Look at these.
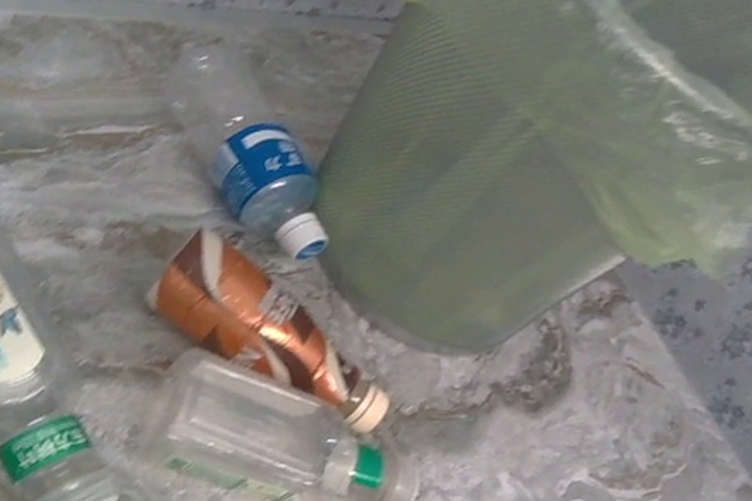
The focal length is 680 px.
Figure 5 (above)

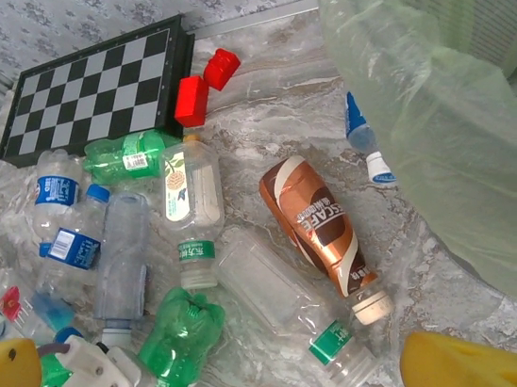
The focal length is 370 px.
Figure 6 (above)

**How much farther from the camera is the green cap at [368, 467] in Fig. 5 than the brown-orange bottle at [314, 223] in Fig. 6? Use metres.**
0.077

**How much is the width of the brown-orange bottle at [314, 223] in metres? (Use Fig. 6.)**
0.050

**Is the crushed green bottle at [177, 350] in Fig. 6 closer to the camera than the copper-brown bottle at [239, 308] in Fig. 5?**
Yes.

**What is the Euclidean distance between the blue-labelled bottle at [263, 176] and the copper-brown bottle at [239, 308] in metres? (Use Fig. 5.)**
0.107

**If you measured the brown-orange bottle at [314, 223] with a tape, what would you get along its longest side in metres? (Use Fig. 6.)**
0.163

